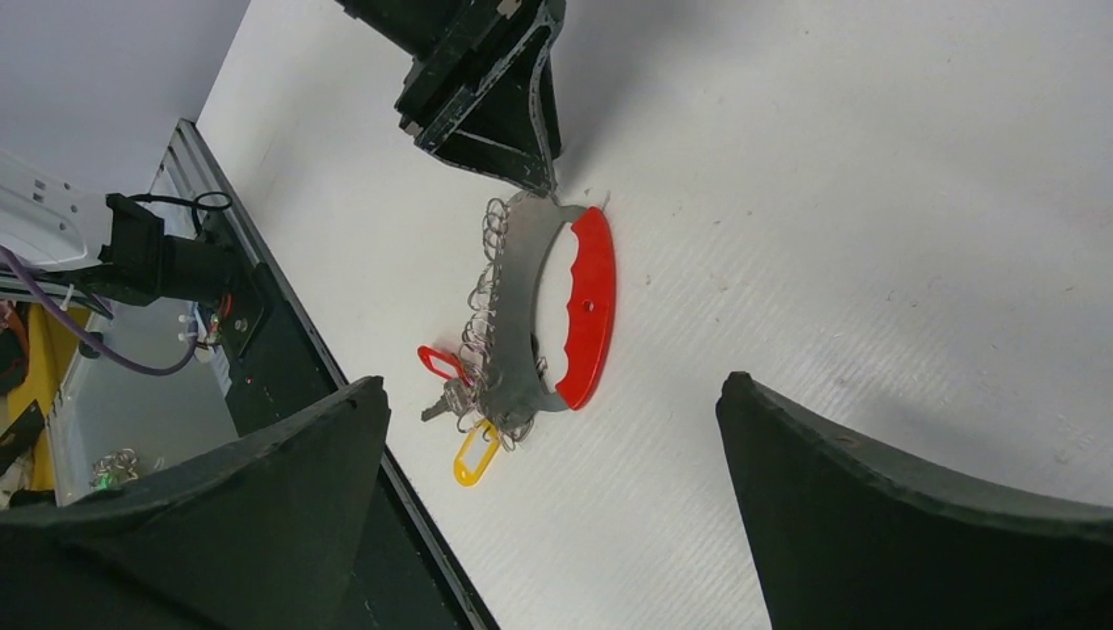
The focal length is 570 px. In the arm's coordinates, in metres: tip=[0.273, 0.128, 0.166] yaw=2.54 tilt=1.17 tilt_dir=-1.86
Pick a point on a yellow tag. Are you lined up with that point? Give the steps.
Yellow tag: at (469, 473)
Going straight down, the gripper lands at: (740, 405)
Offset right in the image ≈ -0.177 m
Offset up in the image ≈ -0.039 m
Image right, in the arm's axes = (cos(yaw), sin(yaw)) = (cos(2.54), sin(2.54)) = (-0.824, 0.566)
Image up, in the arm's axes = (-sin(yaw), cos(yaw)) = (-0.566, -0.824)
Move = offset right × image right + offset up × image up = -0.177 × (-0.824, 0.566) + (-0.039) × (-0.566, -0.824) = (0.168, -0.068) m
Target = tip + move = (0.273, 0.128) + (0.168, -0.068) = (0.441, 0.060) m
Distance to move = √(0.168² + (-0.068)²) = 0.181 m
Lined up (within 0.02 m)? 0.181 ≥ 0.02, so no
